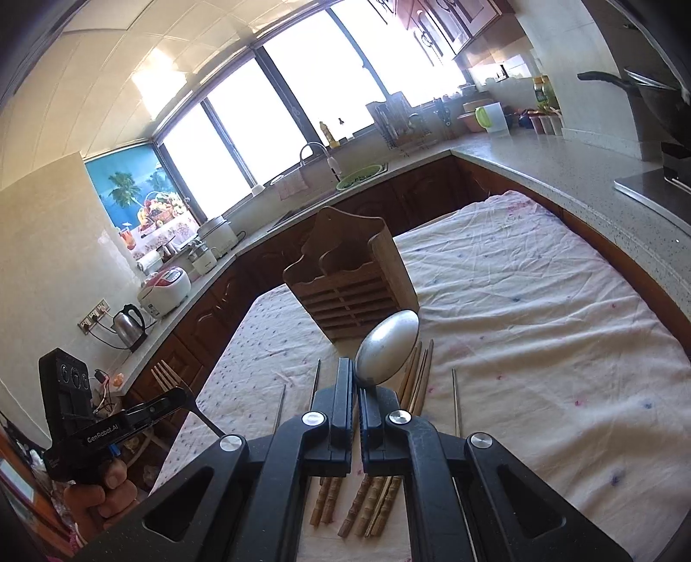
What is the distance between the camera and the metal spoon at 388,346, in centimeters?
10.5 centimeters.

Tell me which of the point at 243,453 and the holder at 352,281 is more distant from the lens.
The holder at 352,281 is further.

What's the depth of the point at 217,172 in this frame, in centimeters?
201.4 centimeters from the camera.

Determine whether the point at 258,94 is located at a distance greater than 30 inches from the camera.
Yep.

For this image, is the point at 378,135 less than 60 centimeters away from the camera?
Nope.

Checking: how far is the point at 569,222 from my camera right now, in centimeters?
Roughly 34.8 centimeters.

